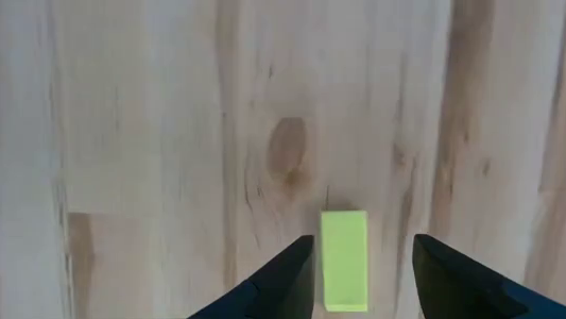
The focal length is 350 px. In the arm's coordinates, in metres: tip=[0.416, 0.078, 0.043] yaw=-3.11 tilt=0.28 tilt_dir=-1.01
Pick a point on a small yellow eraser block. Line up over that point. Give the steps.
Small yellow eraser block: at (342, 222)
Where the gripper would land: (373, 222)
Error right in the picture ≈ -0.013 m
Error up in the picture ≈ 0.000 m
Picture right, in the arm's axes = (cos(yaw), sin(yaw)) = (cos(-3.11), sin(-3.11)) = (-1.000, -0.032)
Picture up, in the arm's axes = (-sin(yaw), cos(yaw)) = (0.032, -1.000)
Move = error right × picture right + error up × picture up = -0.013 × (-1.000, -0.032) + 0.000 × (0.032, -1.000) = (0.013, 0.000) m
New position = tip + move = (0.416, 0.078) + (0.013, 0.000) = (0.429, 0.078) m
Length of the move = √(0.013² + 0.000²) = 0.013 m
Lined up before the move (within 0.02 m)? 0.013 < 0.02, so yes
